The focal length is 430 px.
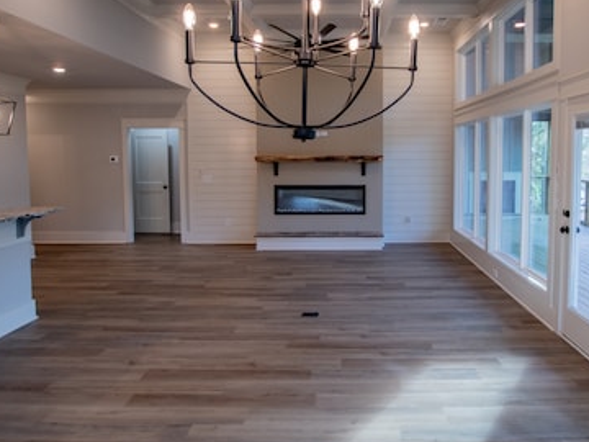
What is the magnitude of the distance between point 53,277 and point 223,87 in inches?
149

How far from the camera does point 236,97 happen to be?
24.1 ft

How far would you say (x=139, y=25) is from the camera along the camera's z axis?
5.57 meters

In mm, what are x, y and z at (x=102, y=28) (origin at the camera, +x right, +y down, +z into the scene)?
(-2037, -2097, 4725)

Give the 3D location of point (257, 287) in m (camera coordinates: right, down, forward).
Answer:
(-0.39, 0.75, 5.23)

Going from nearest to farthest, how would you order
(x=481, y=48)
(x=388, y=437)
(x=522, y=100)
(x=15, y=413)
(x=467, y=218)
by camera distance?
(x=388, y=437) < (x=15, y=413) < (x=522, y=100) < (x=481, y=48) < (x=467, y=218)

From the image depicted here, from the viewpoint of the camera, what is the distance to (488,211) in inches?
205

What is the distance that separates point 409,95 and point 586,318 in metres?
4.78

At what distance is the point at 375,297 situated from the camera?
4677 mm

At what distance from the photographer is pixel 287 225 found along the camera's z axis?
7056 millimetres

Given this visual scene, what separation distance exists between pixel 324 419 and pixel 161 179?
695 cm

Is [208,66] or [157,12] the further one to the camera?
[208,66]

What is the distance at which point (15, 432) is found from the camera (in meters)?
2.74

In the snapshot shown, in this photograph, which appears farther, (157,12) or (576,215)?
(157,12)

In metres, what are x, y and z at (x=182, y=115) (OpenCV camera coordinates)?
(-1.88, -1.86, 7.53)

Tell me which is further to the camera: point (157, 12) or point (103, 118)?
point (103, 118)

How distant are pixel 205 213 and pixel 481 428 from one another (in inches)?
238

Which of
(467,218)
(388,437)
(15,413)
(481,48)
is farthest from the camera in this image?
(467,218)

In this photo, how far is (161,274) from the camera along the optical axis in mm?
5976

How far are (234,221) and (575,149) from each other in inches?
222

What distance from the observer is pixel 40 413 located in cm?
291

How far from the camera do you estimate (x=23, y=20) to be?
367 centimetres

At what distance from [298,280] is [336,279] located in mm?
466
